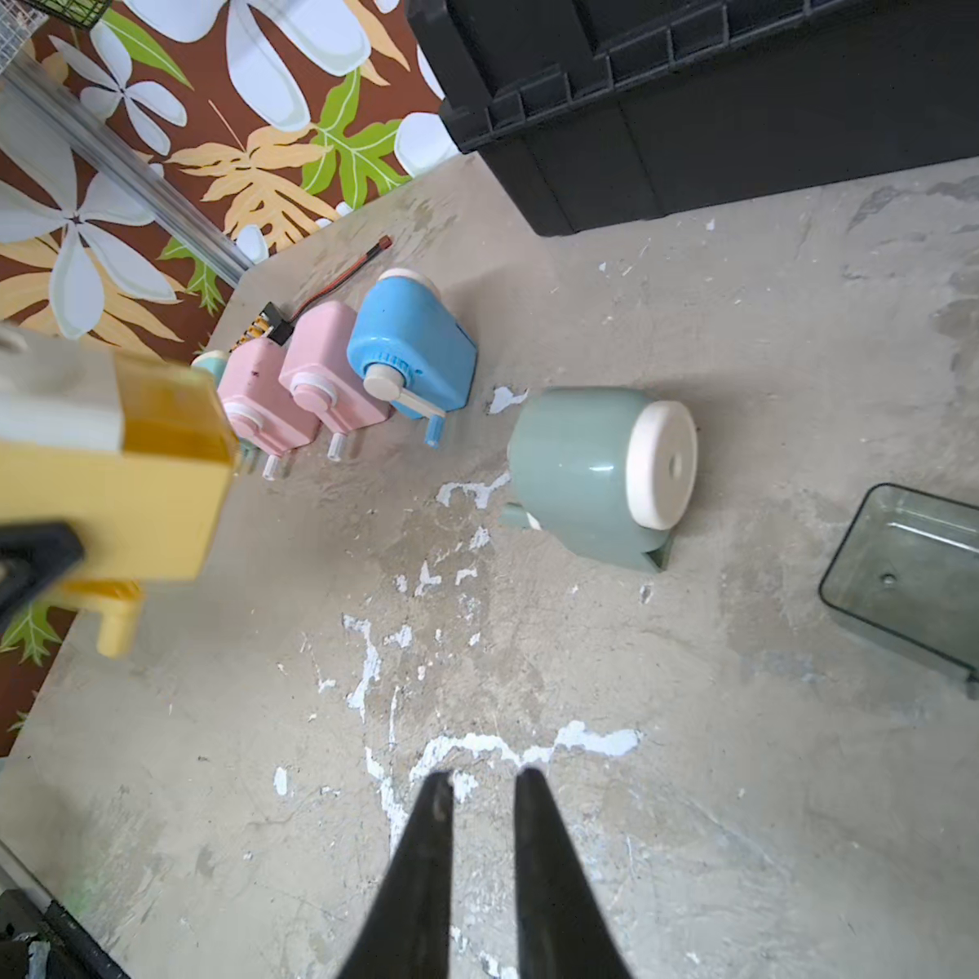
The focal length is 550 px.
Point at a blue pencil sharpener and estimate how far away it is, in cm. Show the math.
Pixel: (412, 348)
Edge pixels: (362, 305), (468, 396)
Size in the image = √((468 - 362)² + (396 - 305)²) = 140 px
True size ≈ 9.3 cm
Depth = focal length · true size / size in the image = 550 · 9.3 / 140 = 36.5 cm
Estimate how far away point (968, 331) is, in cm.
23.5
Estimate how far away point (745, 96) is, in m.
0.276
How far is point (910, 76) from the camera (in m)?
0.243
